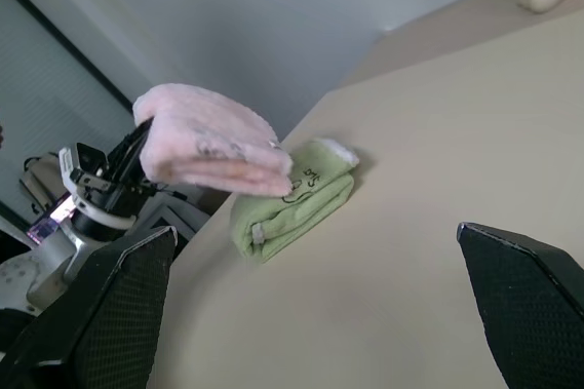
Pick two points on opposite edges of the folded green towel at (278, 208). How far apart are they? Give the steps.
Real span ≈ 17.0 cm
Opposite edges: (234, 244), (350, 151)
Span in the image = √((350 - 234)² + (244 - 151)²) = 149 px
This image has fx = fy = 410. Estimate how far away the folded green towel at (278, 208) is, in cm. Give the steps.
Distance from the camera = focal length · real span / span in the image = 410 · 17.0 / 149 = 46.8 cm
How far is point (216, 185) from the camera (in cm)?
40.3
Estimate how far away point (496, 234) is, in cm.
8.5
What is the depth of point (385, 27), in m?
0.832
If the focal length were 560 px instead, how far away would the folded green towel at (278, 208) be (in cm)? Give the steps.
Distance from the camera = focal length · real span / span in the image = 560 · 17.0 / 149 = 63.9 cm
